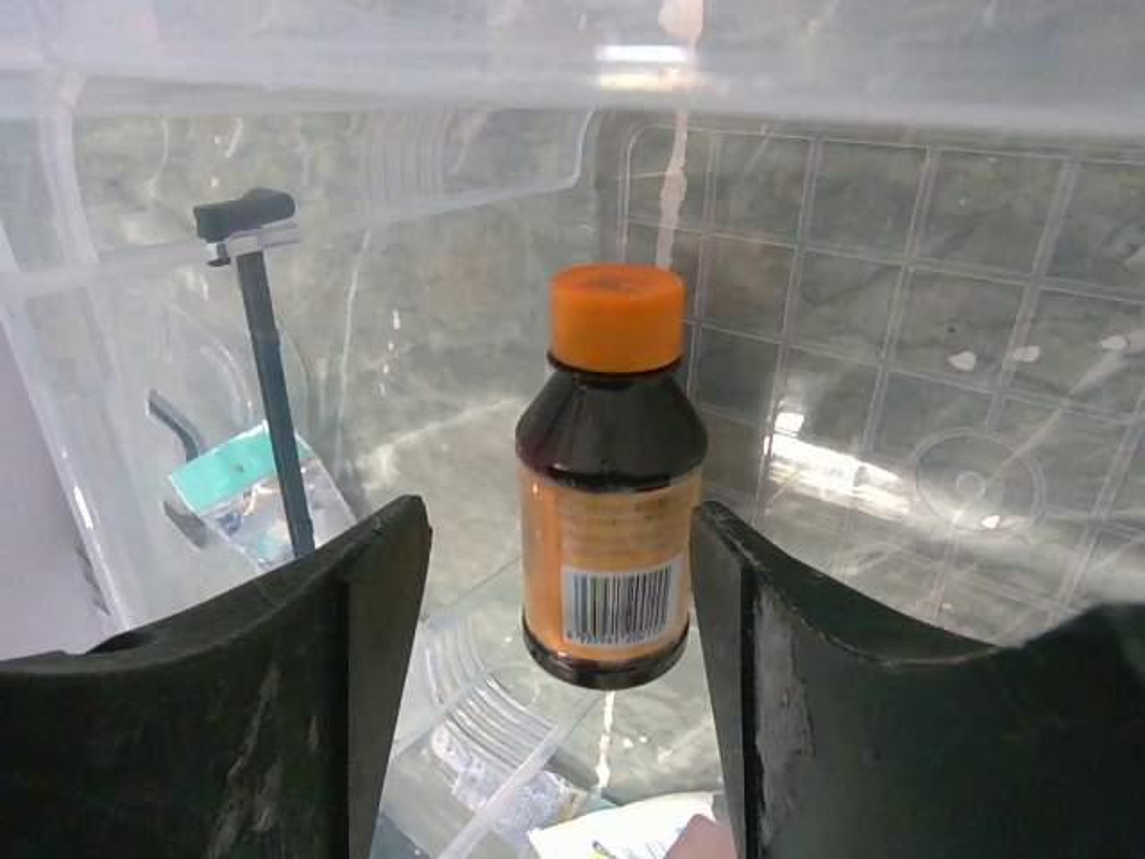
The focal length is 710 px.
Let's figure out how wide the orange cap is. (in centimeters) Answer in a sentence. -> It measures about 2.8 centimeters.
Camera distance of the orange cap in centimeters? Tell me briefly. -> 14.4 centimeters, roughly.
